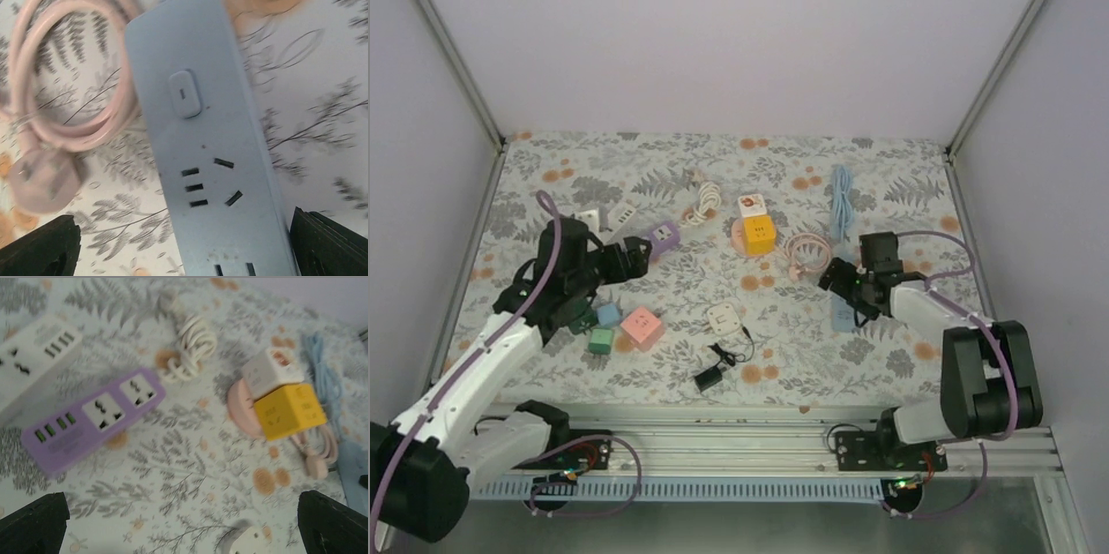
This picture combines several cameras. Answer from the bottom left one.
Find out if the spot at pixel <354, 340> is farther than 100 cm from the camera No
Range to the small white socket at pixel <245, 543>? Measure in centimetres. 29.1
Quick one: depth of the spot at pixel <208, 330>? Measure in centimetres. 37.2
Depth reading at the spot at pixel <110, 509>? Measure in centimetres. 25.3
